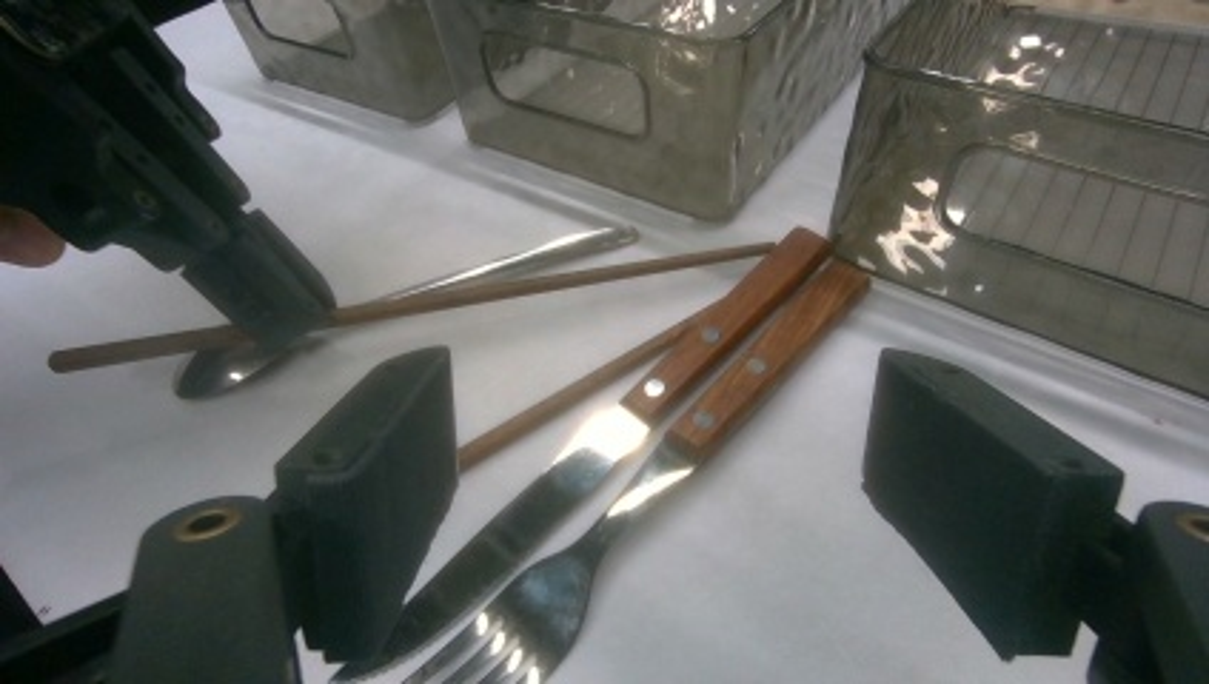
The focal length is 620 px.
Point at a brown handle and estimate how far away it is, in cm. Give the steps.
Location: (762, 366)
Endpoints: (753, 344), (786, 376)
Span in the image = √((786 - 753)² + (376 - 344)²) = 46 px
Actual span ≈ 1.4 cm
Depth = focal length · actual span / span in the image = 620 · 1.4 / 46 = 18.9 cm
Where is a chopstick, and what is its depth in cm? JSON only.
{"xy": [215, 334], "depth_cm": 21.2}
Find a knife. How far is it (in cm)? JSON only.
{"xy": [614, 431], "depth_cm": 19.4}
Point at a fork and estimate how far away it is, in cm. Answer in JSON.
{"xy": [514, 645], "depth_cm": 15.5}
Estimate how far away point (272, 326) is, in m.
0.20
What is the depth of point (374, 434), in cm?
7.2
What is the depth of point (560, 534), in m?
0.17
